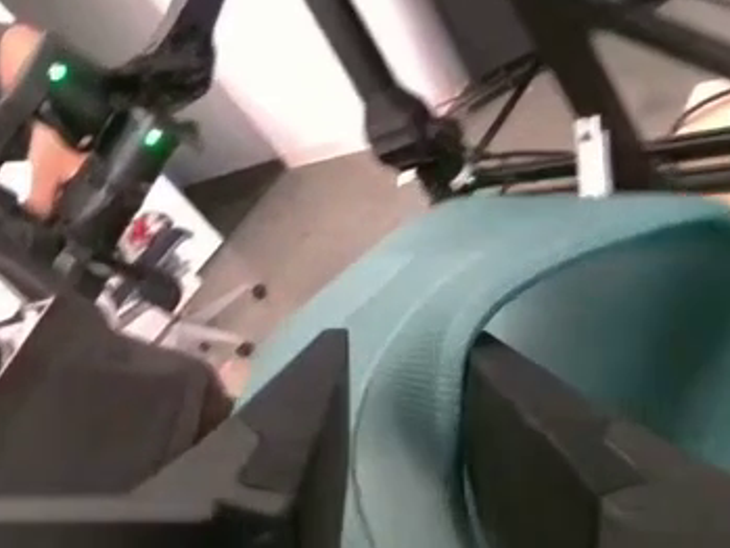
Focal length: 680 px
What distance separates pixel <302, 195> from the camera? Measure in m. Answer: 3.75 m.
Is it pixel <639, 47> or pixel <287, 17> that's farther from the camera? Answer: Pixel <287, 17>.
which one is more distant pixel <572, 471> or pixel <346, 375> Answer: Pixel <346, 375>.
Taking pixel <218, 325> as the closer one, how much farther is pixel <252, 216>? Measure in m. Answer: 0.85 m.
